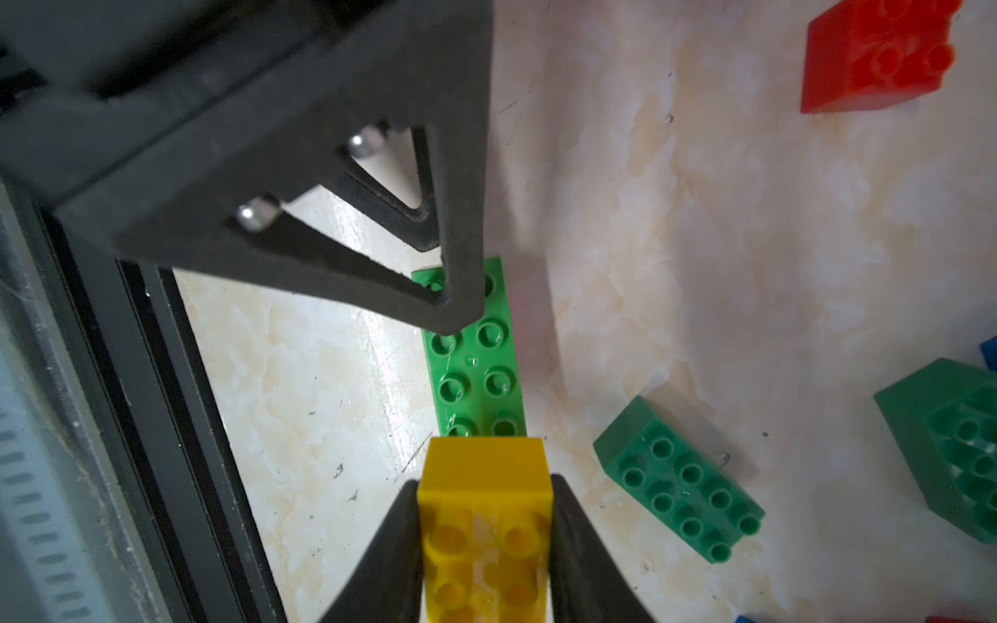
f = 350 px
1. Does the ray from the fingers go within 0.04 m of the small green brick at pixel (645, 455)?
No.
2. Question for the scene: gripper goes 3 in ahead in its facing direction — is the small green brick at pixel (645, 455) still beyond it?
No.
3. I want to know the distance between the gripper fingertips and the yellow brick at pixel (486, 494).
1.6 cm.
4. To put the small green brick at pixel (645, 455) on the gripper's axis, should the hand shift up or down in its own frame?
Down.
